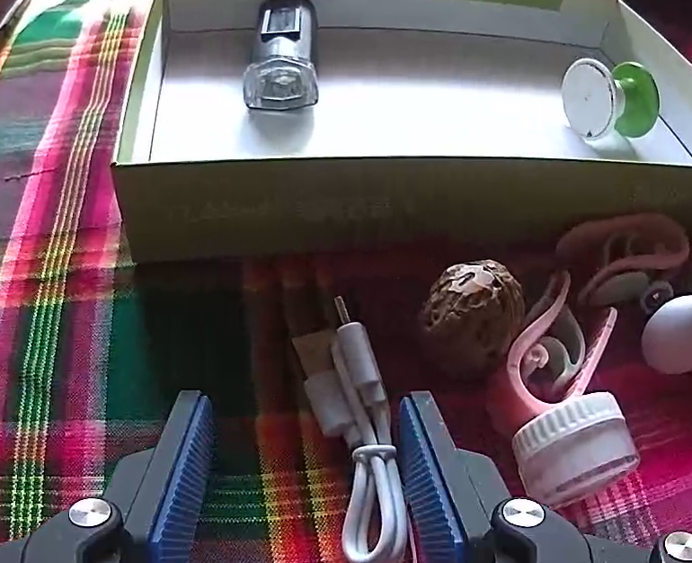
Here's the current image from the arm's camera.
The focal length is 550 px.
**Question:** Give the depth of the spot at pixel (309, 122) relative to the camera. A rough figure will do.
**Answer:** Close to 8 in.

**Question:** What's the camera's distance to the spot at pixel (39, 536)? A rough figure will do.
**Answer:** Approximately 3 in.

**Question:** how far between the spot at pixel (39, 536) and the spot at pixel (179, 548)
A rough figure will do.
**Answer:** Looks like 1 in.

